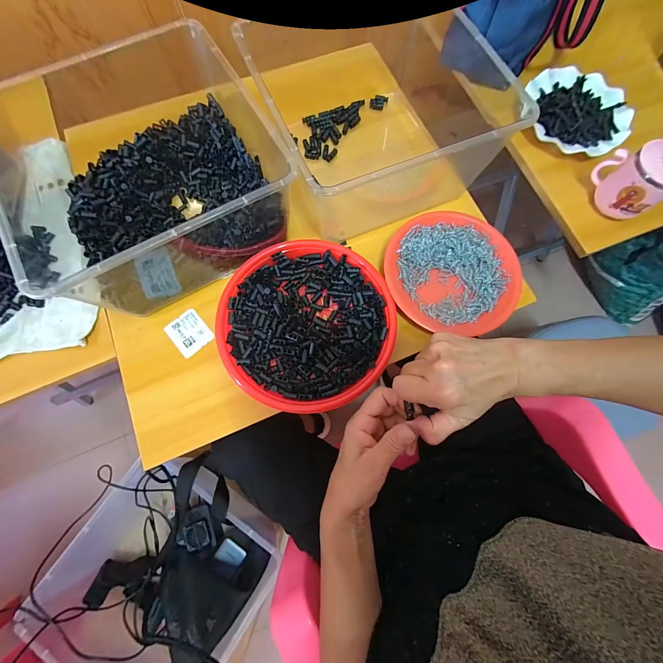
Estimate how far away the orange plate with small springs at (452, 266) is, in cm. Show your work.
Endpoints: (383, 274), (522, 274)
Real size ≈ 20.6 cm
Size in pixels = 522 - 383 = 139 px
Focal length ≈ 290 px
Distance from the camera = focal length · real size / size in pixels = 290 · 20.6 / 139 = 43.0 cm
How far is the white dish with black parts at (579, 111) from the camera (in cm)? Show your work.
Endpoints: (539, 109), (634, 110)
Real size ≈ 16.6 cm
Size in pixels = √((634 - 539)² + (110 - 109)²) = 95 px
Distance from the camera = focal length · real size / size in pixels = 290 · 16.6 / 95 = 50.7 cm
